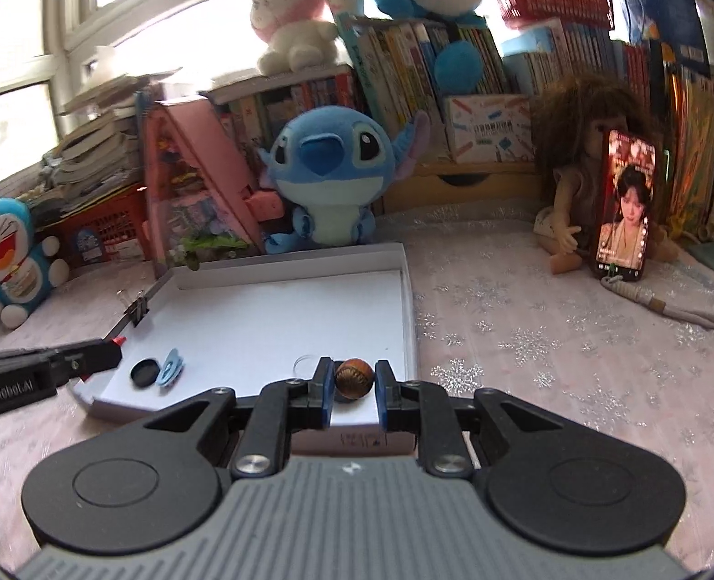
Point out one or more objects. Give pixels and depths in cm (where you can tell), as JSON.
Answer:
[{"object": "light blue clip", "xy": [170, 367], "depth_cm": 26.5}, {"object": "lit phone", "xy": [624, 205], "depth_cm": 27.9}, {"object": "black binder clip", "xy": [138, 309], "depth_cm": 33.0}, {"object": "brown patterned ball", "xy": [354, 378], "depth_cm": 13.5}, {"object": "Doraemon plush", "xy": [16, 255]}, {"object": "black round cap", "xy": [145, 372], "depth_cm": 26.8}]

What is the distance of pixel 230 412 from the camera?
3.24 inches

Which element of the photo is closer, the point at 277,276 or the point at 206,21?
the point at 277,276

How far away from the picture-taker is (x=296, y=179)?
0.352 m

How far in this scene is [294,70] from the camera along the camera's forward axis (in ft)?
1.384

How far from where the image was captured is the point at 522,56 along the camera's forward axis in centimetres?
35.5

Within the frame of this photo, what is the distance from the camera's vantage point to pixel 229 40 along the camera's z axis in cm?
50.4

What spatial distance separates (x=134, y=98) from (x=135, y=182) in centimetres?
14.3

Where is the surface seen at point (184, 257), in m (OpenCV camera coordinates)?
(-0.235, -0.044, 0.419)

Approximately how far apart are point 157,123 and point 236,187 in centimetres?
13.4

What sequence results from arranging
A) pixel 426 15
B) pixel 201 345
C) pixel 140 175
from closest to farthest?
pixel 201 345, pixel 426 15, pixel 140 175

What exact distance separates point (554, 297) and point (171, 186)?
466 millimetres

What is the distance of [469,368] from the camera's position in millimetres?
244

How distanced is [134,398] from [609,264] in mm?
501

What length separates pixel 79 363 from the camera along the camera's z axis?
0.128 meters

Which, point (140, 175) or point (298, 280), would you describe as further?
point (140, 175)

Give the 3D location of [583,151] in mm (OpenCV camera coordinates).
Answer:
(269, -163, 312)

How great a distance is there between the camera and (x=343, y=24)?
37.9 cm
